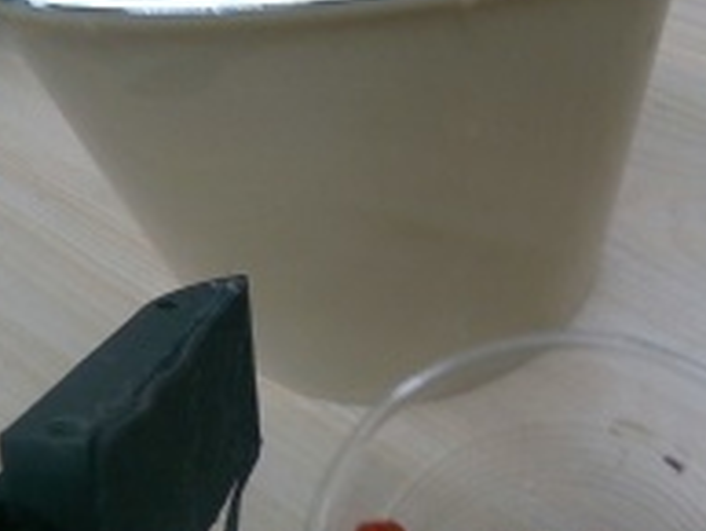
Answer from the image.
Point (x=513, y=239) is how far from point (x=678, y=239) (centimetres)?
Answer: The distance is about 9.4 cm.
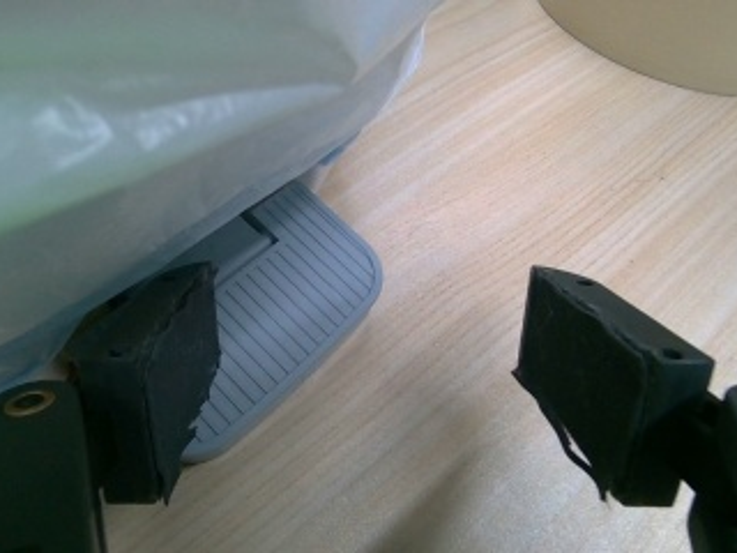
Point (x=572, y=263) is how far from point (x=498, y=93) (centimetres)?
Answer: The distance is about 7.5 cm.
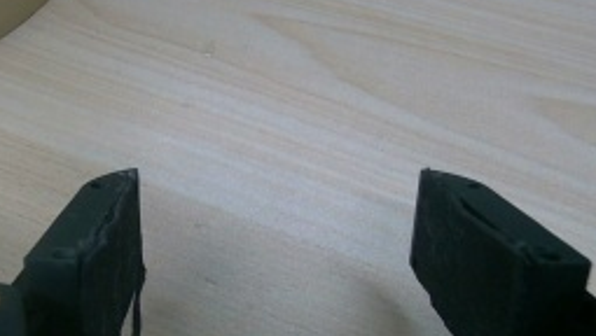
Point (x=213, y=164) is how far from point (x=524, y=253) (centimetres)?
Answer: The distance is about 8.1 cm.
